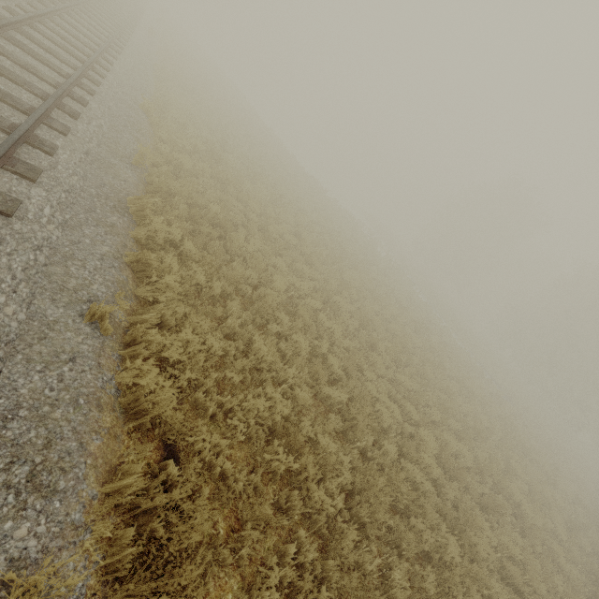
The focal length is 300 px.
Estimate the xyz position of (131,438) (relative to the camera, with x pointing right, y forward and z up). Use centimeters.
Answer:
(-215, 383, -178)

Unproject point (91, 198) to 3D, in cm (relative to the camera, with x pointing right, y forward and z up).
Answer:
(-397, 571, 192)

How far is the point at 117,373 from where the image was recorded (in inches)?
156

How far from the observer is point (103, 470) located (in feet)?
10.7

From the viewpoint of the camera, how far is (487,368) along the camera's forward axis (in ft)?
93.2

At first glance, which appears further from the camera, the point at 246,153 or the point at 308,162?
the point at 308,162

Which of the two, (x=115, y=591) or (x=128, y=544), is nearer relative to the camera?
(x=115, y=591)

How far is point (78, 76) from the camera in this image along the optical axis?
802 cm

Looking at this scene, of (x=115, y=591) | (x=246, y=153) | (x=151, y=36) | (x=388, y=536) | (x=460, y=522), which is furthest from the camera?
(x=151, y=36)

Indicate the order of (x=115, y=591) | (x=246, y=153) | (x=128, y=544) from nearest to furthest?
(x=115, y=591) < (x=128, y=544) < (x=246, y=153)

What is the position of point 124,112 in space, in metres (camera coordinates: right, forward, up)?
(-5.54, 9.50, 5.92)

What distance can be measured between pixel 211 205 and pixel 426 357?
1224 centimetres

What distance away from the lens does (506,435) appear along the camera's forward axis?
50.4 feet

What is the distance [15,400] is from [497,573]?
10458 millimetres

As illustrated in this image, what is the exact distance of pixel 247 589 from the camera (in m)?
3.64

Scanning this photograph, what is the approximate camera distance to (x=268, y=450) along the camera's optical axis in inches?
192

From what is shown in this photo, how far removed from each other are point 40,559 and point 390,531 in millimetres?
5735

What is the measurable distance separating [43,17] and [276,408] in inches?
552

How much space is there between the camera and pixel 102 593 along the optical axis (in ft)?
8.96

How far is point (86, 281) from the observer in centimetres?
443

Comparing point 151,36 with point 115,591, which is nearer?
point 115,591

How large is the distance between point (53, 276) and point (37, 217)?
3.51 feet
